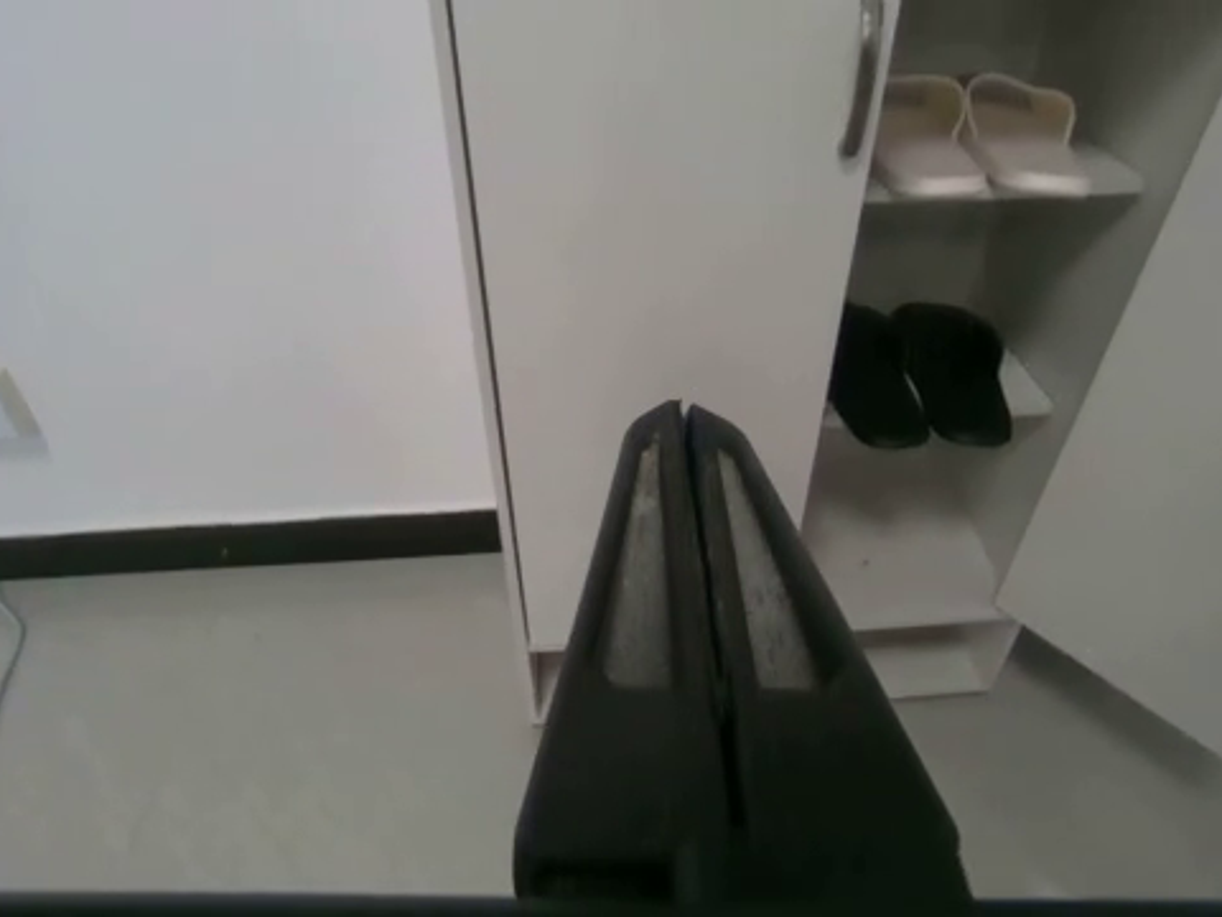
The width across the black slipper seen at <950, 340> works out to eighty-nine millimetres.
Between the black slipper seen at <950, 340> and the door handle seen at <869, 39>, the distance is four hundred thirty-nine millimetres.
In this image, the depth of the door handle is roughly five hundred twenty-four millimetres.
